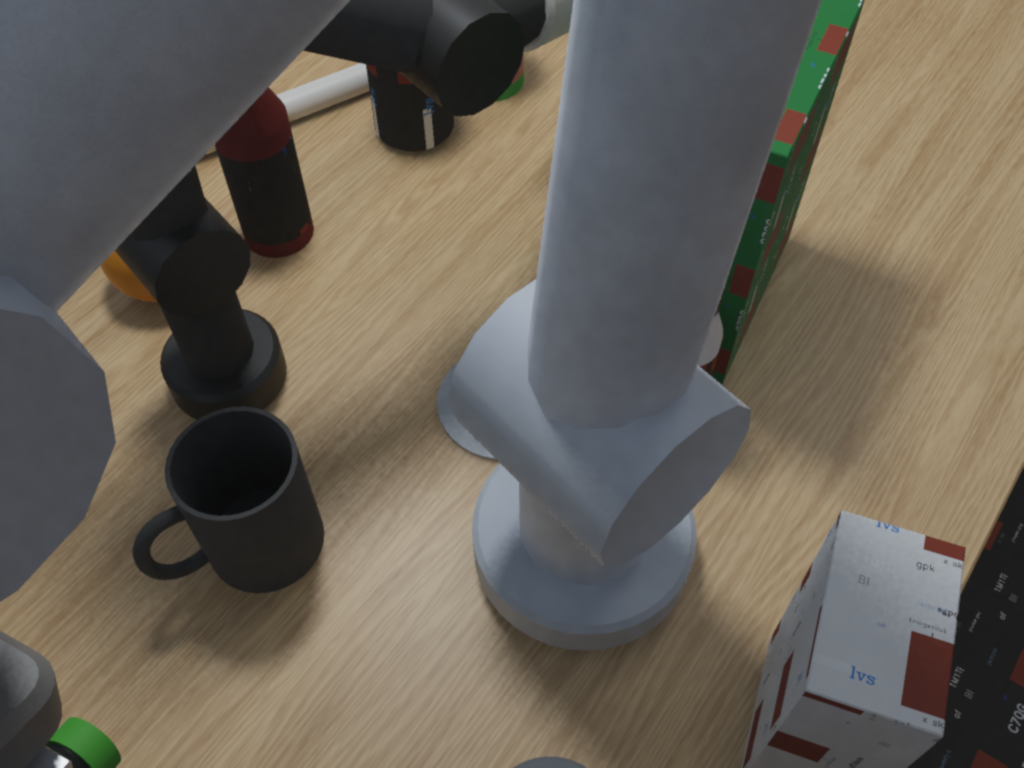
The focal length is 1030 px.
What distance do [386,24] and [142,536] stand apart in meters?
0.32

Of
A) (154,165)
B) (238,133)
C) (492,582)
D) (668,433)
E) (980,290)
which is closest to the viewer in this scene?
(154,165)

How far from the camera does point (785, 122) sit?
585mm

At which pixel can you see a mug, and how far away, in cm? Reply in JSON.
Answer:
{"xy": [232, 482], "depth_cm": 68.1}

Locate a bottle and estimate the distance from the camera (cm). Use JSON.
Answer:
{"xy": [266, 179], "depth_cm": 75.8}

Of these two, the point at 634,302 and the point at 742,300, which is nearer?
the point at 634,302

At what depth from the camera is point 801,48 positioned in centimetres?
34.6

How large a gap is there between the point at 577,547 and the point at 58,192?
426 mm

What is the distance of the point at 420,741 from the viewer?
611mm

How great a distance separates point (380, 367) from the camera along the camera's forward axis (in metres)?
0.77

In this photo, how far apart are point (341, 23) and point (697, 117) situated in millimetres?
262

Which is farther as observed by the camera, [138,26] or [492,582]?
[492,582]

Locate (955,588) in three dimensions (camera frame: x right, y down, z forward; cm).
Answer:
(20.6, 9.5, 47.9)

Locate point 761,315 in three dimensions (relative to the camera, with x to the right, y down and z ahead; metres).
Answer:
(0.192, -0.053, 0.792)

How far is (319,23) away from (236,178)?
559mm

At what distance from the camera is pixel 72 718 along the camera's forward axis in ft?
1.47

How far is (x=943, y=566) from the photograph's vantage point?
485 mm

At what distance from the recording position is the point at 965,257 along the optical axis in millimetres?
825

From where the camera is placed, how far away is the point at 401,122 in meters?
0.86
